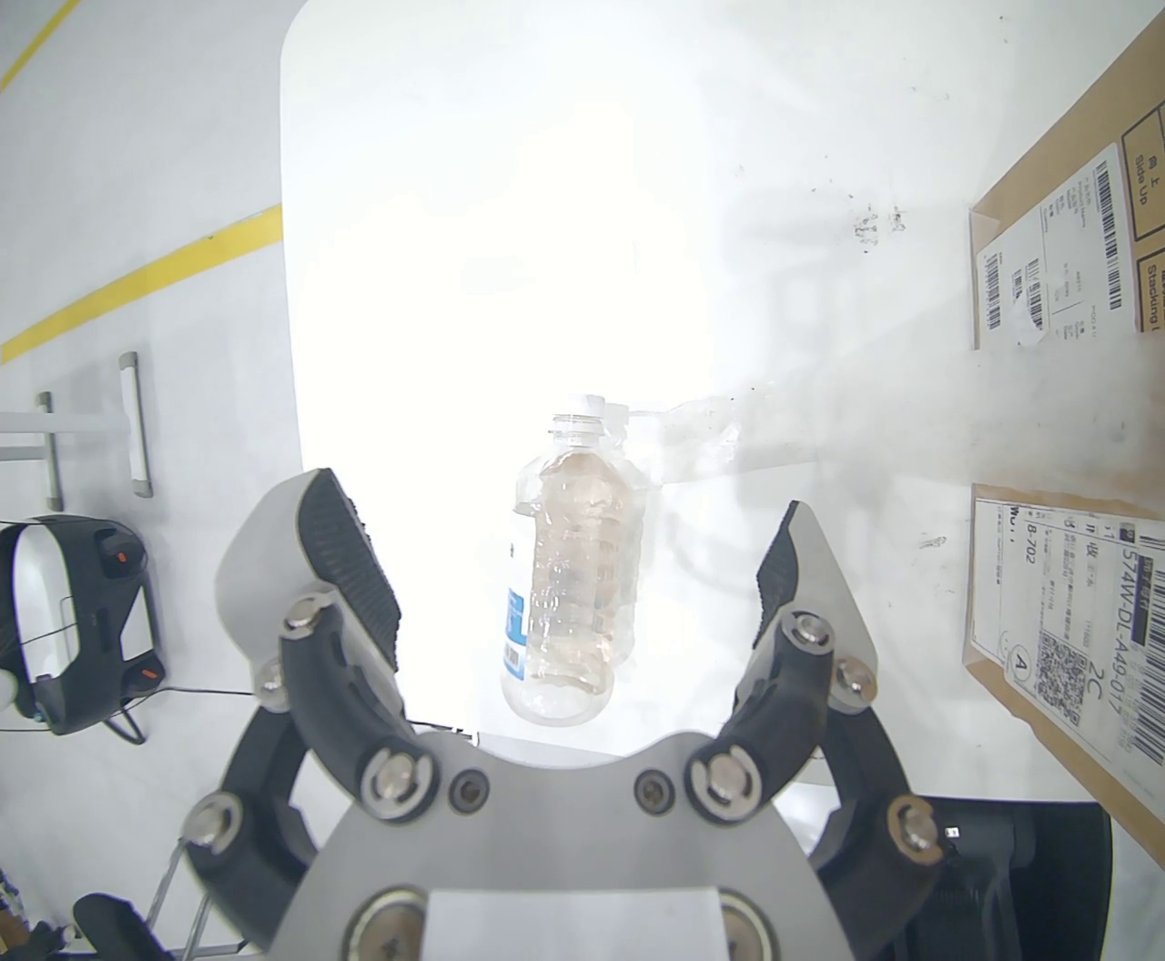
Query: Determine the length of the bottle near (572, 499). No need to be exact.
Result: 0.19 meters
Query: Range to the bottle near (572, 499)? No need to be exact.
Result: 0.28 meters
